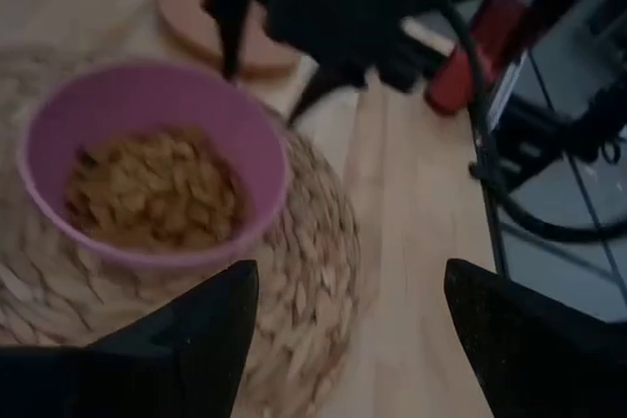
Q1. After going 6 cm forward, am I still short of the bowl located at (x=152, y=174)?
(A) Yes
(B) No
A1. (A) Yes

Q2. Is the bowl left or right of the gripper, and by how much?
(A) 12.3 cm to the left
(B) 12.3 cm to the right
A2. (A) 12.3 cm to the left

